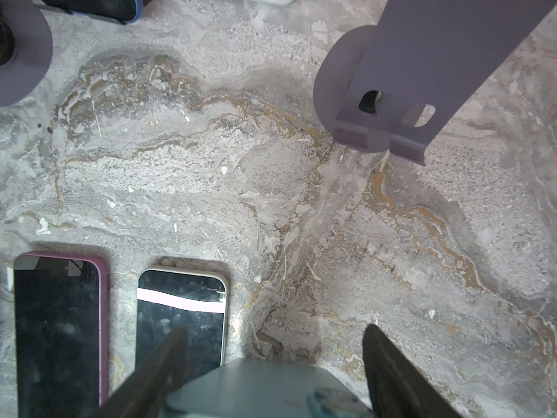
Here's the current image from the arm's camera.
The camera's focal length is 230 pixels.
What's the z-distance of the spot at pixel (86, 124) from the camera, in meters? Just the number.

0.18

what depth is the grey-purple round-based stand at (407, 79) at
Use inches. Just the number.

5

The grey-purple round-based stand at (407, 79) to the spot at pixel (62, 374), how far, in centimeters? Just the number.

32

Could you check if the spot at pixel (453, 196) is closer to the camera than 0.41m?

yes

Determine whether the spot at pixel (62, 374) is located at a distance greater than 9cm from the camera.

yes

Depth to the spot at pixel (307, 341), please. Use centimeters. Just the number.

19

